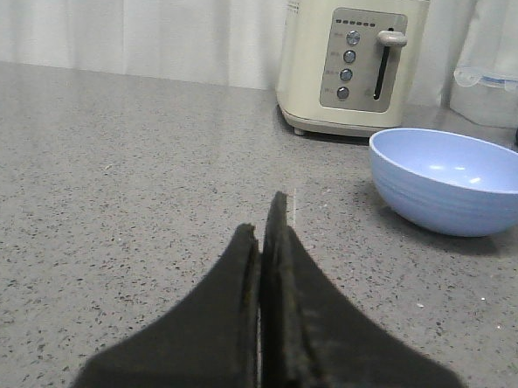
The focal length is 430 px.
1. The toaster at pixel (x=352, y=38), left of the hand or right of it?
right
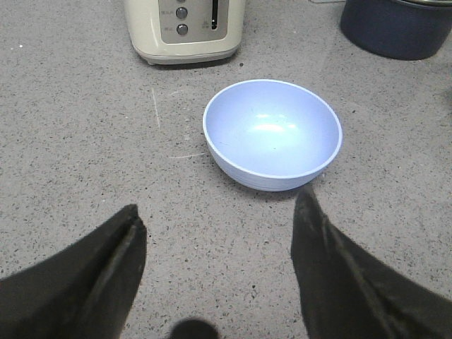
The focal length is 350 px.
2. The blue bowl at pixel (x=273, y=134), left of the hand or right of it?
right
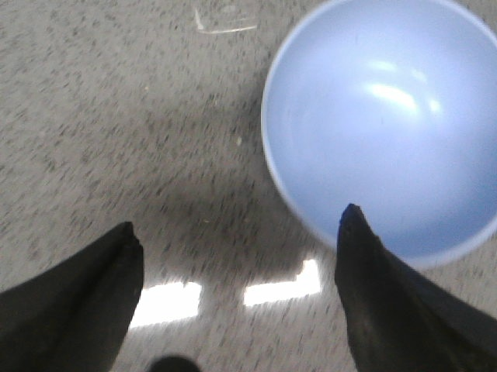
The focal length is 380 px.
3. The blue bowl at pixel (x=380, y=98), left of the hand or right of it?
right
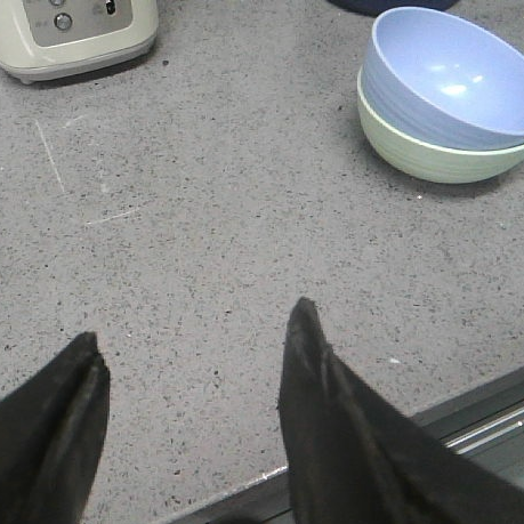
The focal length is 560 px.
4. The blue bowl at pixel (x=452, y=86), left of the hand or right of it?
right
